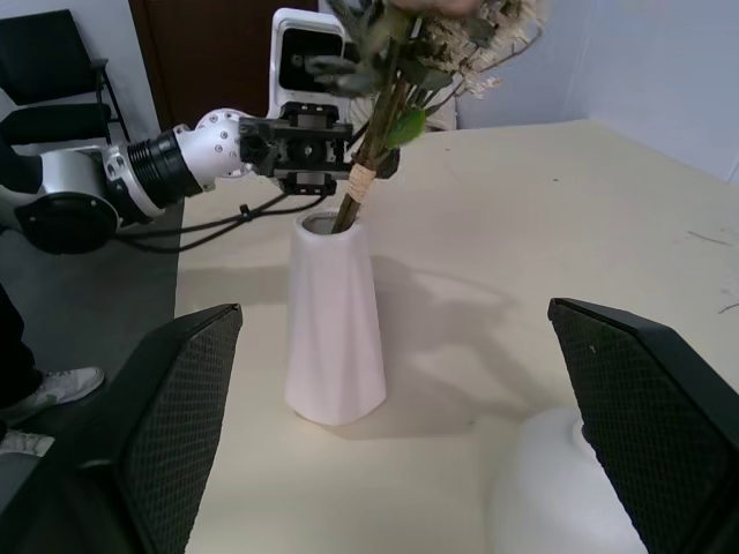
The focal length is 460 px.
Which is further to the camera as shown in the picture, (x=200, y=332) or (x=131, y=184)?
(x=131, y=184)

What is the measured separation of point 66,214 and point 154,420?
0.314m

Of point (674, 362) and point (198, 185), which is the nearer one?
point (674, 362)

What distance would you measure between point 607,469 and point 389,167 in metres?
0.203

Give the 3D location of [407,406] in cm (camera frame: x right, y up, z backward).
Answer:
(3.2, -9.6, -33.5)

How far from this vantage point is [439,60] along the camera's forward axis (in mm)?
210

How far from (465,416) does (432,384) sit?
35 mm

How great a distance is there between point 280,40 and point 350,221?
134mm

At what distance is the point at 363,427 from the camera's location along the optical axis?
32.1 cm

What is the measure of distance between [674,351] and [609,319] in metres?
0.013

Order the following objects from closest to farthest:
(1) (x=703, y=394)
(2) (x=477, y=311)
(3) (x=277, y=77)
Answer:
(1) (x=703, y=394)
(3) (x=277, y=77)
(2) (x=477, y=311)

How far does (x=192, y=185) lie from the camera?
35.9 cm

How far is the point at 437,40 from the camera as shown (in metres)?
0.206

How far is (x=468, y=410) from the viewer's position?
33.3cm

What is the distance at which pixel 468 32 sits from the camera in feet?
0.670

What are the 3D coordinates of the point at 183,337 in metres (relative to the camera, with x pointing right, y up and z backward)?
(-0.029, -0.010, -0.073)

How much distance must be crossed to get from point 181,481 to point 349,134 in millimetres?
277

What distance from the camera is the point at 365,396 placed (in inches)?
12.10

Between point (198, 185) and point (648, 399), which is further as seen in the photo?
point (198, 185)

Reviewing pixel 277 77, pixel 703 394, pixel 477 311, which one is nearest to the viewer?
pixel 703 394

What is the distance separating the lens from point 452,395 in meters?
0.344

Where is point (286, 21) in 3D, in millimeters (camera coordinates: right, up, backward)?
(-48, 161, -288)

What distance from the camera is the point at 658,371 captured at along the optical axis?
0.221 feet
